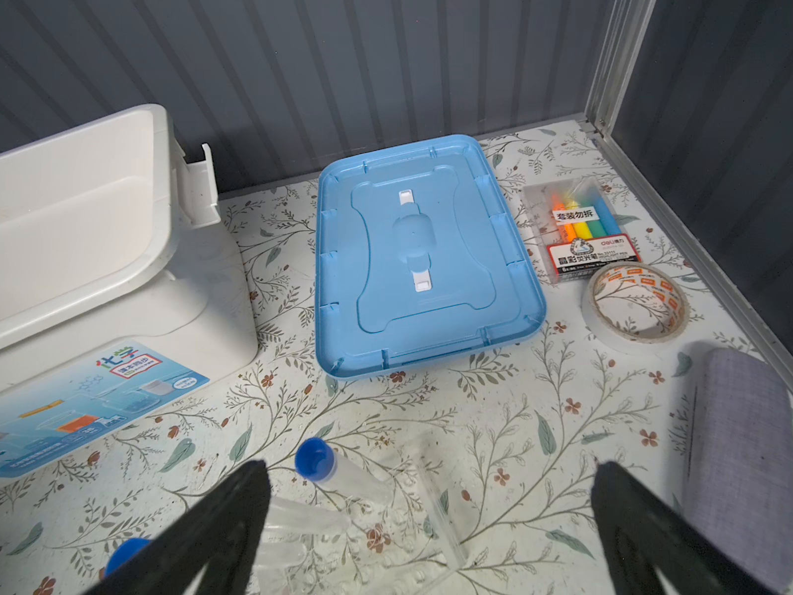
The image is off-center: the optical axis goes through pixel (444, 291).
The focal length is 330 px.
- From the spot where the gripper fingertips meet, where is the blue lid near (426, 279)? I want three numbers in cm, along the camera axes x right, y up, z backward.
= -0.4, 6.1, -29.3
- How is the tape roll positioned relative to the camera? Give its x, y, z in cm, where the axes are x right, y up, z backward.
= 21.3, -1.7, -34.7
